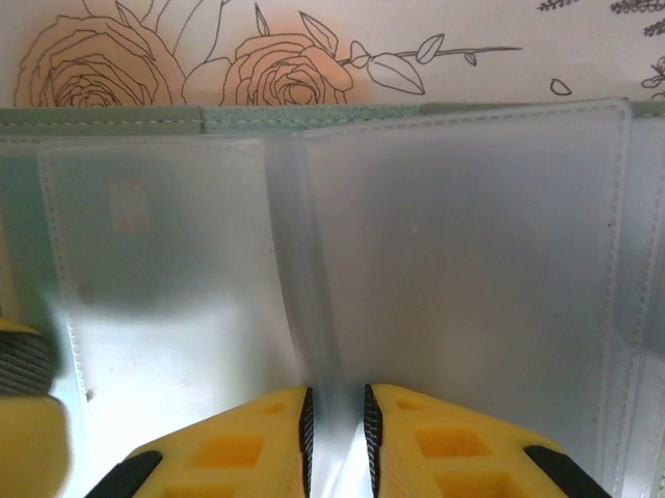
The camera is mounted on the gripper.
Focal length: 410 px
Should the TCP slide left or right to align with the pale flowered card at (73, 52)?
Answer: Left
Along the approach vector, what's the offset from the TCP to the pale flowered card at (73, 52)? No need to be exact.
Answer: 1 inch
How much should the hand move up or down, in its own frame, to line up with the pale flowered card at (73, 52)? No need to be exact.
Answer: Up by 3 inches
